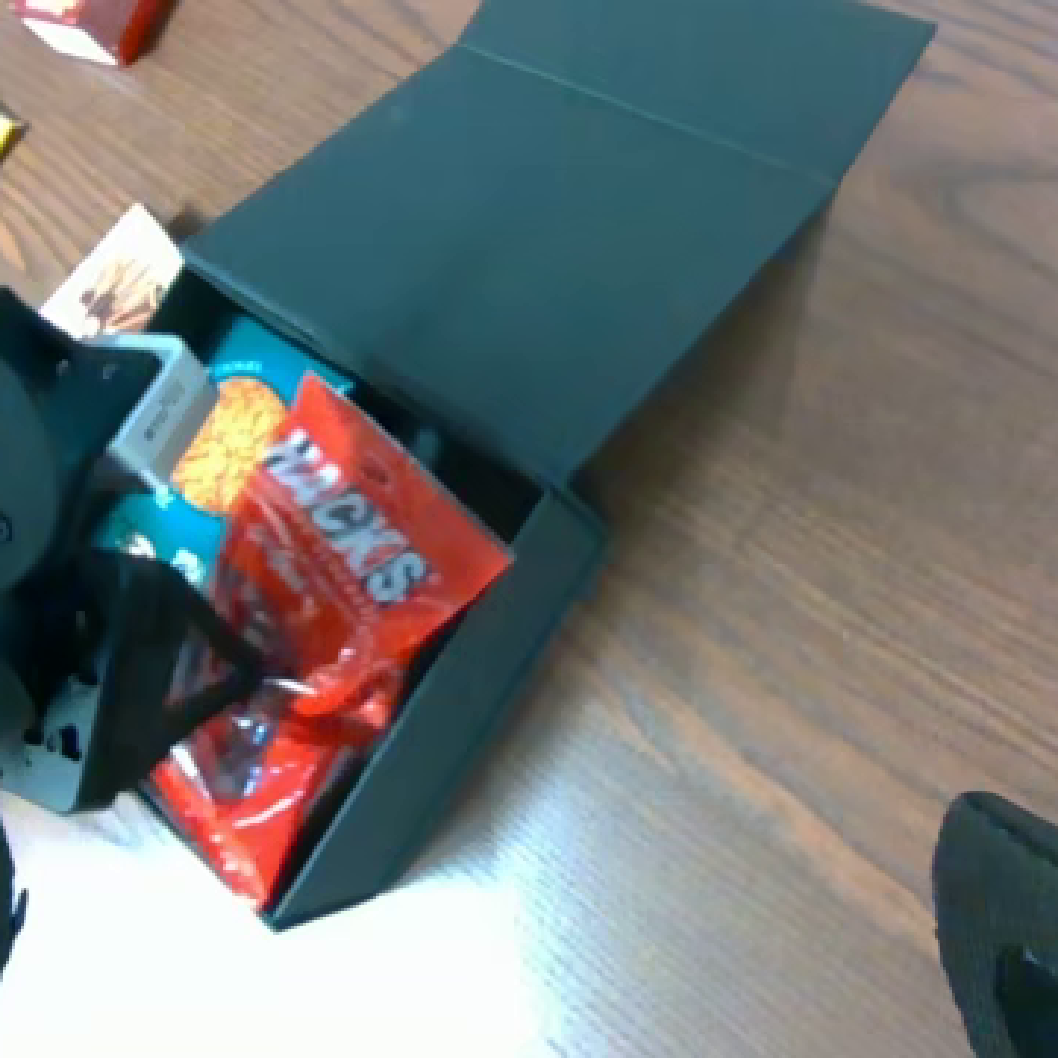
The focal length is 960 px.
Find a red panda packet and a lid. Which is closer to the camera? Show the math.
Red panda packet: pixel (360, 556), depth ≈ 32.4 cm
Lid: pixel (515, 236), depth ≈ 38.2 cm
Compare the depths: 32.4 < 38.2
Closer to the camera: red panda packet
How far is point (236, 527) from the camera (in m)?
0.344
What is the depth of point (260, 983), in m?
0.406
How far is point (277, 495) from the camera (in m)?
0.338
